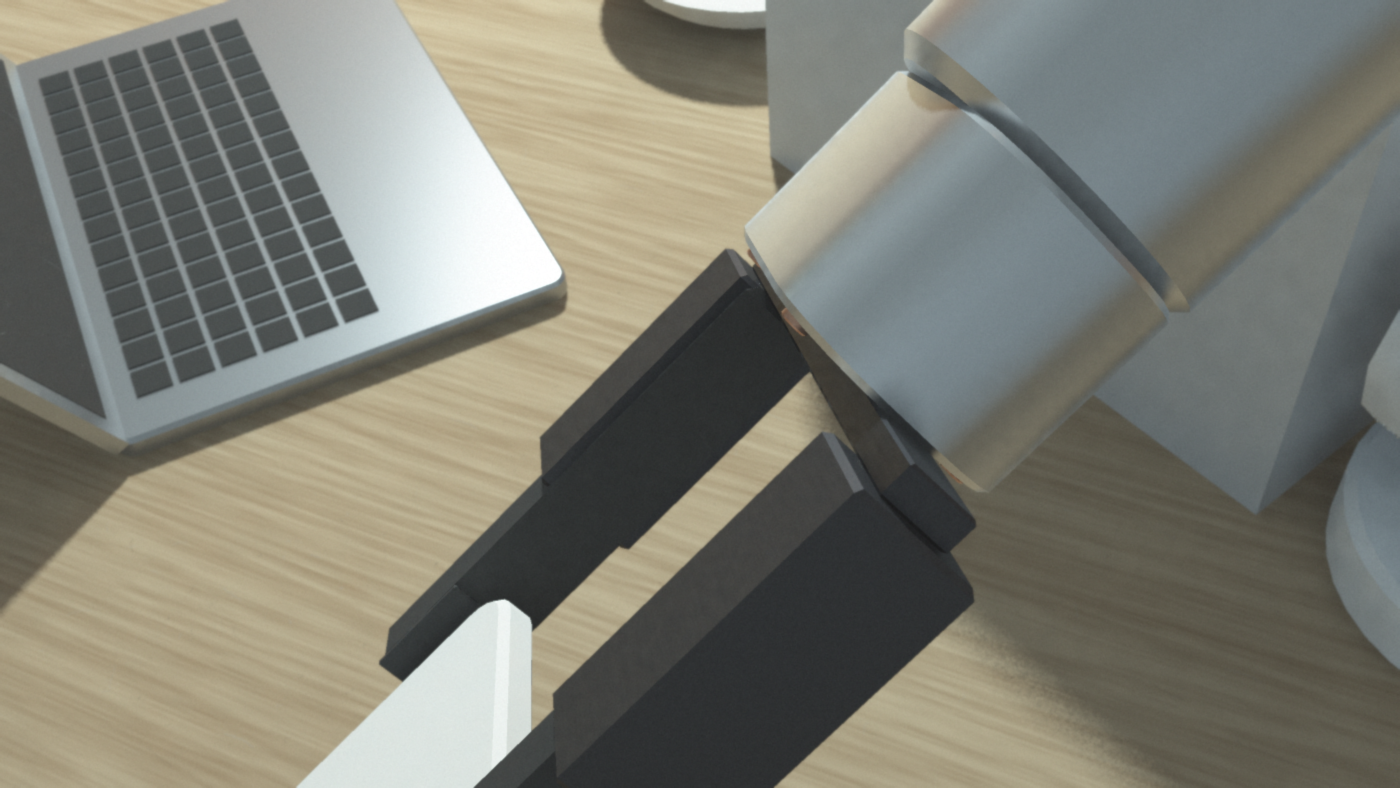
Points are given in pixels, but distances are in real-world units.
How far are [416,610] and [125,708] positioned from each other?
338mm

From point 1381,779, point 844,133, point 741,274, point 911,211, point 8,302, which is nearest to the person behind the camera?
point 911,211

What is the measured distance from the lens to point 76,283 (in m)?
0.716

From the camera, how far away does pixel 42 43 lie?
0.875m

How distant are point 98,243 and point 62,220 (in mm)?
30

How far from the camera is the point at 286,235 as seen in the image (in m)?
0.732

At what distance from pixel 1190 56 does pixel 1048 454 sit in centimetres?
44.6

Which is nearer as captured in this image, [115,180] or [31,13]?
[115,180]

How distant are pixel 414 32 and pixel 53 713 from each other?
0.424m

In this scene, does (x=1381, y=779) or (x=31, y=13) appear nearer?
(x=1381, y=779)

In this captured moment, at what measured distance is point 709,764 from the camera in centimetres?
19.3

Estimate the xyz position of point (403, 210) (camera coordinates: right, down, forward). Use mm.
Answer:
(-144, -89, 741)

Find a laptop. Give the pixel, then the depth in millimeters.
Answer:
(242, 218), 744 millimeters

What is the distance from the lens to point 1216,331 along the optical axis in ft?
1.869

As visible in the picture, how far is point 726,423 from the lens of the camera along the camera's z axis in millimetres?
280

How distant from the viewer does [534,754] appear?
0.206 m

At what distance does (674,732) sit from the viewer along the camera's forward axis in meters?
0.191

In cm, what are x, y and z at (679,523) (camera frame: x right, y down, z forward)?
(-0.8, 5.3, 62.0)
